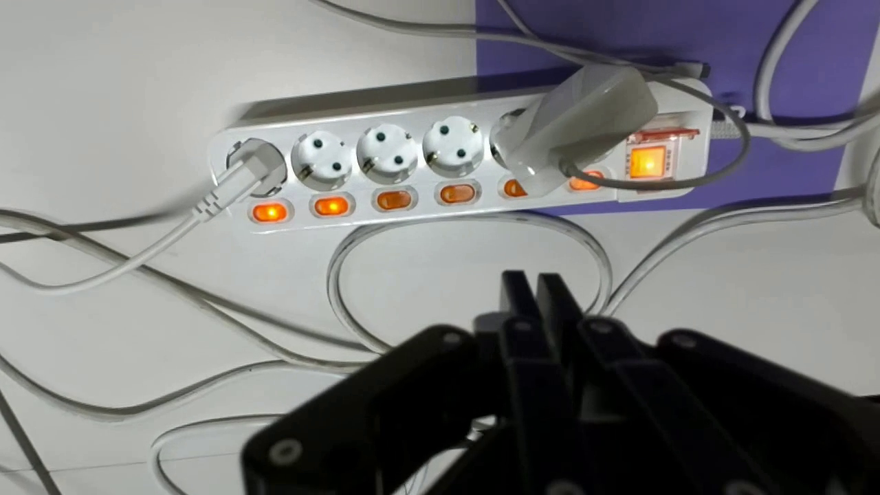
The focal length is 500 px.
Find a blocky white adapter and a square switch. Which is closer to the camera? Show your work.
Blocky white adapter: at (599, 113), depth ≈ 23.1 cm
Square switch: at (647, 161), depth ≈ 32.1 cm
Comparison: 23.1 < 32.1
Closer: blocky white adapter
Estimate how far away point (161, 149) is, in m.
0.353
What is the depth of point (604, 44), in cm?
32.6
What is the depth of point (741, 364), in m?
0.112
